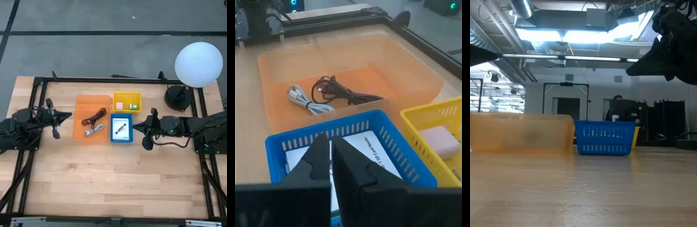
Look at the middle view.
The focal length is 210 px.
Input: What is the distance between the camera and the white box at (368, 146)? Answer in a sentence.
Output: Relative to the camera, the white box at (368, 146) sits at a depth of 261 mm.
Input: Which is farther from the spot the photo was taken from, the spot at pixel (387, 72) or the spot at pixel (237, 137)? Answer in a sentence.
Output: Comparing how far the spot at pixel (387, 72) and the spot at pixel (237, 137) are from the camera, the farther is the spot at pixel (387, 72).
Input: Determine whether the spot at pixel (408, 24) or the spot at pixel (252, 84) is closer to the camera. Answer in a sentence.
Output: Checking the spot at pixel (408, 24) against the spot at pixel (252, 84), the one with less depth is the spot at pixel (252, 84).
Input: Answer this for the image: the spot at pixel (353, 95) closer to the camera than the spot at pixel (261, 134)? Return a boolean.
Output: false
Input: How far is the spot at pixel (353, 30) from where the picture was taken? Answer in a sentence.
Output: The z-distance from the camera to the spot at pixel (353, 30) is 591 mm.
